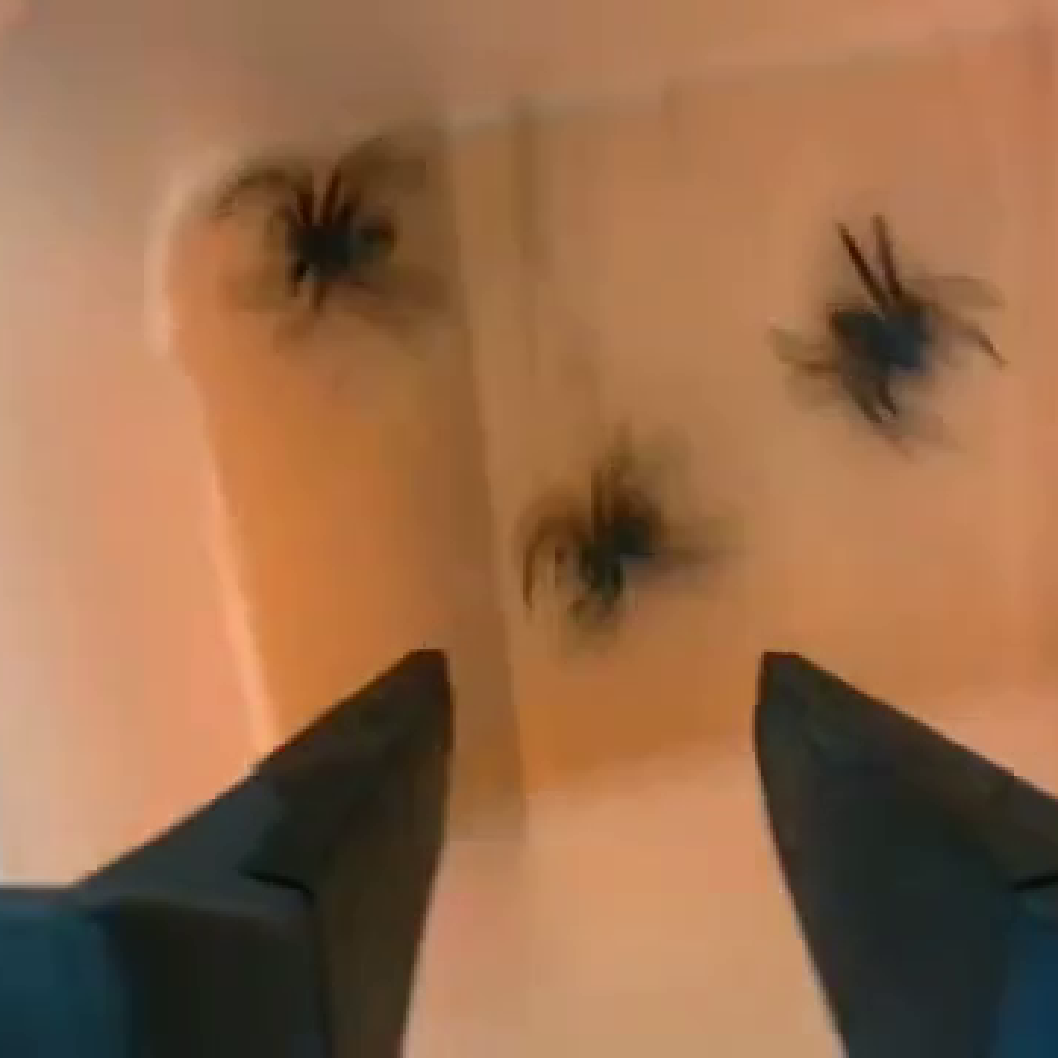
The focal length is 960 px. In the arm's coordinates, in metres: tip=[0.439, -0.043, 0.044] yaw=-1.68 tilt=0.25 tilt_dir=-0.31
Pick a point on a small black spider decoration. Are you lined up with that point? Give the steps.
Small black spider decoration: at (889, 333)
Where the gripper would land: (576, 624)
Error right in the picture ≈ 0.051 m
Error up in the picture ≈ 0.047 m
Picture right, in the arm's axes = (cos(yaw), sin(yaw)) = (cos(-1.68), sin(-1.68)) = (-0.109, -0.994)
Picture up, in the arm's axes = (-sin(yaw), cos(yaw)) = (0.994, -0.109)
Move = error right · picture right + error up · picture up = 0.051 · (-0.109, -0.994) + 0.047 · (0.994, -0.109) = (0.041, -0.056) m
New position = tip + move = (0.439, -0.043) + (0.041, -0.056) = (0.480, -0.099) m
Length of the move = √(0.041² + (-0.056)²) = 0.069 m
Lined up (within 0.02 m)? 0.069 ≥ 0.02, so no
